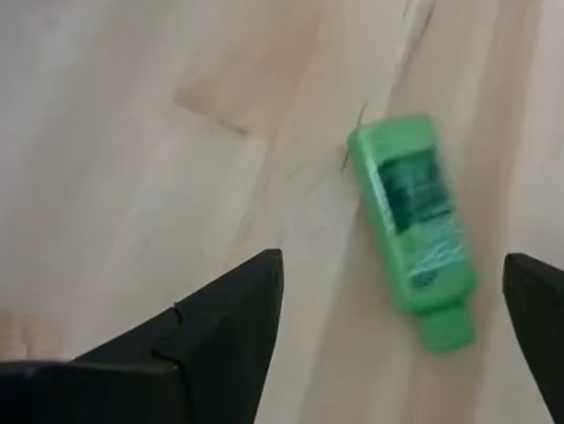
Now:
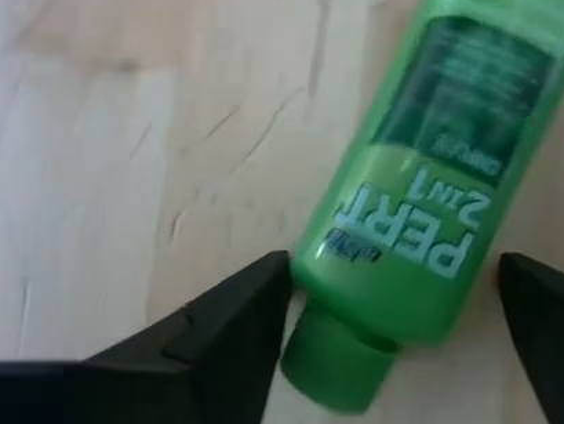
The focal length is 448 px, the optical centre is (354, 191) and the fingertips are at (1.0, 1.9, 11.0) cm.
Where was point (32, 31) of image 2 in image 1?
[192, 97]
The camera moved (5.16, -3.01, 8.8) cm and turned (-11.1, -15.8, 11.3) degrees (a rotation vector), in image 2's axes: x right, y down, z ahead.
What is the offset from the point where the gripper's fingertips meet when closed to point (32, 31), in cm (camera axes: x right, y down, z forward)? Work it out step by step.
Match in image 1: (192, 97)
Lens distortion: small
Without the rotation = (192, 97) rotated by (11.1, 15.8, -11.3) degrees = (293, 33)
Disparity in x = 293 − 32 = 261 px
Pixels from centre = 293 − 354 = -61 px
Depth = (focal length × move right − pixels from centre × move ahead) / disparity = (448 × 5.16 − (-61) × 8.8) / 261 = (2311.68 − (-536.8)) / 261 = 2848.48 / 261 = 10.9 cm
Right of the camera = (x − centre x) × depth / focal length = (32 − 354) × 10.9 / 448 = -7.8 cm
Down from the camera = (y − centre y) × depth / focal length = (31 − 191) × 10.9 / 448 = -3.9 cm
From the fingertips = (right, down, depth) − fingertips = (-7.8, -3.9, 10.9) − (1.0, 1.9, 11.0) = (-8.8, -5.8, -0.1) cm
Between the fingers? no
